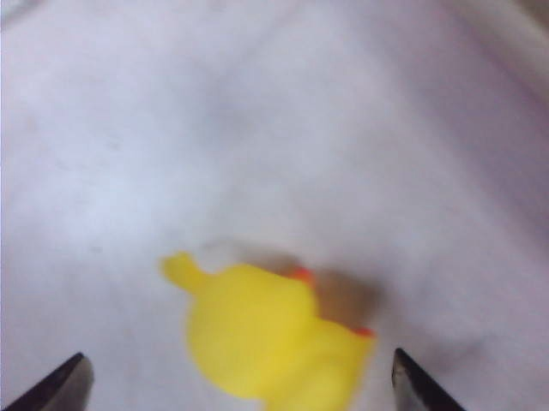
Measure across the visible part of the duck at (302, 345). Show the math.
Physical size: about 5.0 cm
Edge pixels: (186, 324), (367, 357)
Size in the image = sqrt((367 - 186)^2 + (357 - 324)^2) = 184 px
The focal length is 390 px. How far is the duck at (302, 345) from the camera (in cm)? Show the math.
Depth = focal length * physical size / size in the image = 390 * 5.0 / 184 = 10.6 cm
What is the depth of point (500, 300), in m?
0.115
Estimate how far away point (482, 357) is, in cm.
11.5
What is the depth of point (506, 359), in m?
0.113
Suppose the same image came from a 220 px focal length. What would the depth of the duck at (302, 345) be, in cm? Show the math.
Depth = focal length * physical size / size in the image = 220 * 5.0 / 184 = 6.0 cm
